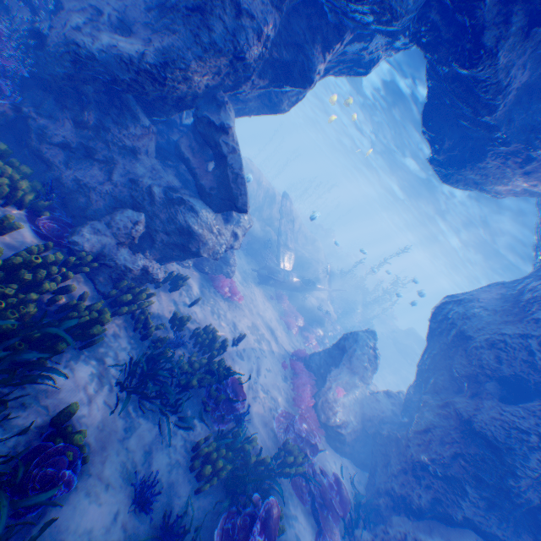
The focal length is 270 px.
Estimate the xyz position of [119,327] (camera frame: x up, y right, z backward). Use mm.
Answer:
(-1427, -3774, -6766)

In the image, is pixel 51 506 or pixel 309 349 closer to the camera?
pixel 51 506

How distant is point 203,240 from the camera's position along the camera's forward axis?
27.3ft

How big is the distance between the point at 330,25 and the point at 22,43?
7.47 metres

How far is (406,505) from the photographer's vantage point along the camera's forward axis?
26.4 ft

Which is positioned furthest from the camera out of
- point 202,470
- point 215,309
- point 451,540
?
point 215,309

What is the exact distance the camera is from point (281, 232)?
20.0 meters

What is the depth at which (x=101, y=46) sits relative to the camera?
19.1 ft

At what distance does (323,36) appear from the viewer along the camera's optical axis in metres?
7.08

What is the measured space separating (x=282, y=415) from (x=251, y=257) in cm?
1133

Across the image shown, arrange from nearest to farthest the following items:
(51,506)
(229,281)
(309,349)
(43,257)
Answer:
(51,506)
(43,257)
(229,281)
(309,349)

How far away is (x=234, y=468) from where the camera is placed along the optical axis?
258 inches

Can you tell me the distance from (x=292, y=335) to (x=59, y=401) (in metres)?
13.0

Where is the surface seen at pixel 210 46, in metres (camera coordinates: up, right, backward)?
(5.06, -1.37, -6.12)

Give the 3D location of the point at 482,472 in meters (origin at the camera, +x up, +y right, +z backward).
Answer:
(-5.20, 5.44, -6.95)

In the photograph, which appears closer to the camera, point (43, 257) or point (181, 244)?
point (43, 257)

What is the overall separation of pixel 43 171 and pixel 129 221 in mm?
2454

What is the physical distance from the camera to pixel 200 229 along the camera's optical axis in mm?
8094

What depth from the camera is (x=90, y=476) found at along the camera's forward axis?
438cm

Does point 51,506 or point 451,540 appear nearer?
point 51,506

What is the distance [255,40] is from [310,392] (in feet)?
38.7

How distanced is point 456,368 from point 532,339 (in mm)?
2199

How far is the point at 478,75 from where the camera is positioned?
5.89m
